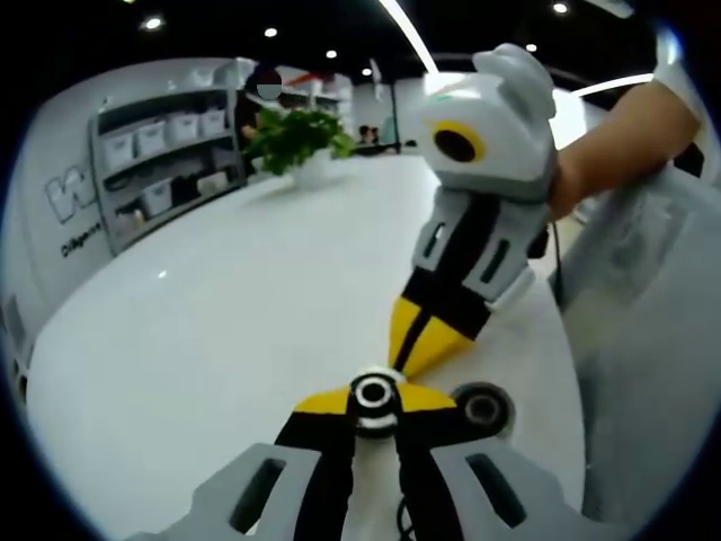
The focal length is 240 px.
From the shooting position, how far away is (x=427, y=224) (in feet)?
0.512

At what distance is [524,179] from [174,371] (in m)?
0.291

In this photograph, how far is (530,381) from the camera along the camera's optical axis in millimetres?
128

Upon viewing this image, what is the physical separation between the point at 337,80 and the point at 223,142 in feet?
8.494

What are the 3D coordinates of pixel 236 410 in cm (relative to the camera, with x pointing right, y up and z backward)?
(-9.2, -9.2, -12.7)

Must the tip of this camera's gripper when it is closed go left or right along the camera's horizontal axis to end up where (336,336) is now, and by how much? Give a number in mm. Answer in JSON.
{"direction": "left", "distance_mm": 30}

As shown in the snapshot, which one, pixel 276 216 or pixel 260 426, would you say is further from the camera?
pixel 276 216

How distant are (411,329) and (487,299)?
47mm

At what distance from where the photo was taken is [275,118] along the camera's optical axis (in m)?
0.619

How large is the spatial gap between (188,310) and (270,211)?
1.278 feet

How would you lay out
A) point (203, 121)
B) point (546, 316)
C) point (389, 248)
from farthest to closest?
point (203, 121), point (389, 248), point (546, 316)

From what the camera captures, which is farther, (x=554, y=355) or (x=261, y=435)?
(x=554, y=355)

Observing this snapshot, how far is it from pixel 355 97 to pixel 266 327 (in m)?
5.522

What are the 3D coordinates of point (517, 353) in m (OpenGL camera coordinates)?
(0.113, -0.058, -0.150)

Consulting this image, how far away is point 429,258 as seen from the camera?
0.475 ft

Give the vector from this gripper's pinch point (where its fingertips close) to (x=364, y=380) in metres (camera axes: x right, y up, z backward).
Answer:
(-0.006, 0.000, -0.012)

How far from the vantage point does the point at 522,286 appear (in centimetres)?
10.3

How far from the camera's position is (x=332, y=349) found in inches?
6.89

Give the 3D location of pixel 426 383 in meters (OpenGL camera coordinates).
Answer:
(0.038, -0.070, -0.143)

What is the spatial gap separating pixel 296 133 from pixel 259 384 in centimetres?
69.5

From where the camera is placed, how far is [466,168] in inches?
4.33

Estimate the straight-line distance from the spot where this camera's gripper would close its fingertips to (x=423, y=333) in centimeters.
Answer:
4.0

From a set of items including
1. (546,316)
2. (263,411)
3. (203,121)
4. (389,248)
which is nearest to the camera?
(263,411)

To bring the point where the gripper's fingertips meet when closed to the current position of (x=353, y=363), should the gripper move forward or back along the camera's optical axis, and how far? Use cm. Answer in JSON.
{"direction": "forward", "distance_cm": 4.7}

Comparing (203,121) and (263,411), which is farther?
(203,121)

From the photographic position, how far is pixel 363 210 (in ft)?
1.541

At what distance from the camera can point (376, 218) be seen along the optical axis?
41.8 centimetres
